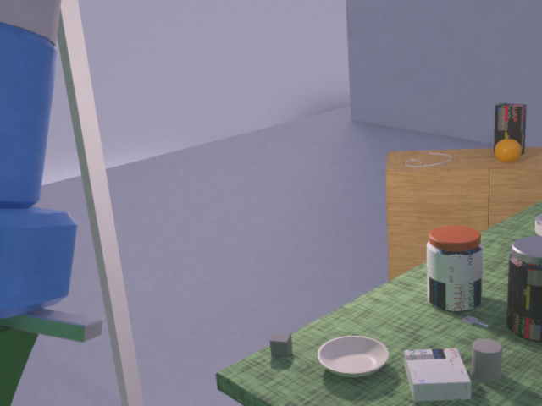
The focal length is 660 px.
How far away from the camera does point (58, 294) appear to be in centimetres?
23.9

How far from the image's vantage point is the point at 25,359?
242mm

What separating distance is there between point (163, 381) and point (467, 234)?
1579mm

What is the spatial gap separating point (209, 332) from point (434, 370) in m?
1.872

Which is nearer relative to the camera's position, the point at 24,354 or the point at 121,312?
the point at 24,354

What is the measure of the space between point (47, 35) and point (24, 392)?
237.2 cm

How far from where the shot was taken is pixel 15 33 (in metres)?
0.219

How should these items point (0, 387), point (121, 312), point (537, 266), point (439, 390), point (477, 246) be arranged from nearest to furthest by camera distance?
point (0, 387)
point (439, 390)
point (537, 266)
point (477, 246)
point (121, 312)

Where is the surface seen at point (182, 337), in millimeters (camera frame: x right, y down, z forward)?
(-355, 538, 2637)

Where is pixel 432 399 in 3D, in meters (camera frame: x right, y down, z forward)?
(0.207, 0.253, 0.845)

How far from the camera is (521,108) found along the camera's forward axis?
2161 millimetres

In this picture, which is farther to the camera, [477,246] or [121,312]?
[121,312]

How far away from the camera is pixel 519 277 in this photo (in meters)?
0.943

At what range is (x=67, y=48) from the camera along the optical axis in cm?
174.6

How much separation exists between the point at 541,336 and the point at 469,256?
15.6 centimetres

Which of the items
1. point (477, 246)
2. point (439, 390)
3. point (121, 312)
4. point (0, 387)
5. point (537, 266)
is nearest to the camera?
point (0, 387)

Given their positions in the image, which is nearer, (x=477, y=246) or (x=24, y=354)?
(x=24, y=354)

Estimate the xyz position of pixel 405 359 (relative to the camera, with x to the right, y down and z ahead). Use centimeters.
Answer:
(18.6, 21.8, 91.3)

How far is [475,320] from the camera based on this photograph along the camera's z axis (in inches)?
40.46

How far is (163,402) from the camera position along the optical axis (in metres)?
2.222

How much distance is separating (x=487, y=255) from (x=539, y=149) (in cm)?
116.7

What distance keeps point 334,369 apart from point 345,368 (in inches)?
1.43

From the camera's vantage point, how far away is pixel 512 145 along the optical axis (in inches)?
82.86
